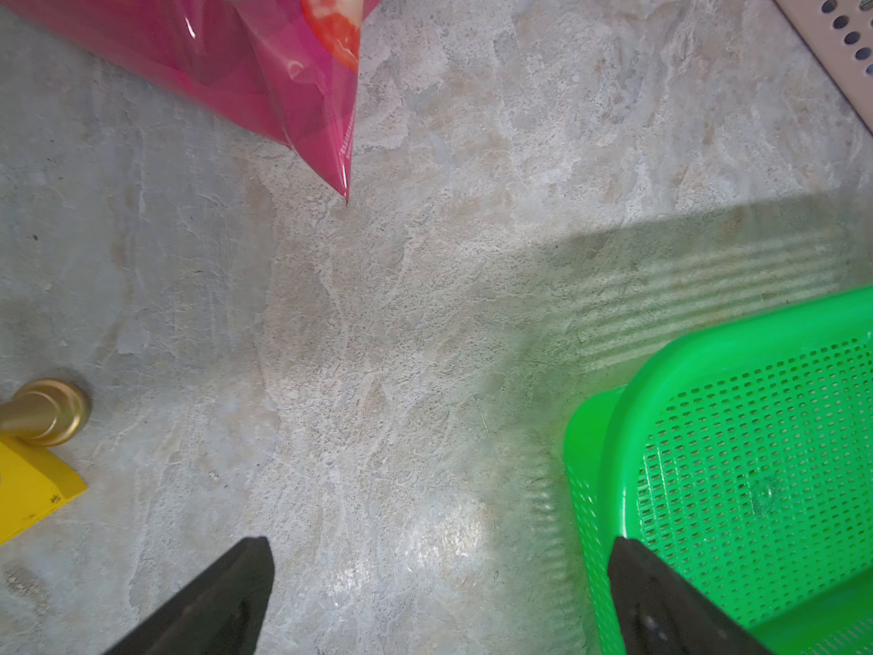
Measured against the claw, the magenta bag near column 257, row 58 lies left.
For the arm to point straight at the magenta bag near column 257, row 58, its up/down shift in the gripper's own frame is 113mm up.
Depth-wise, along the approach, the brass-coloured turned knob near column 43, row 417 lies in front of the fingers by 70mm.
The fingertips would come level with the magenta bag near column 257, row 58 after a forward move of 97mm.
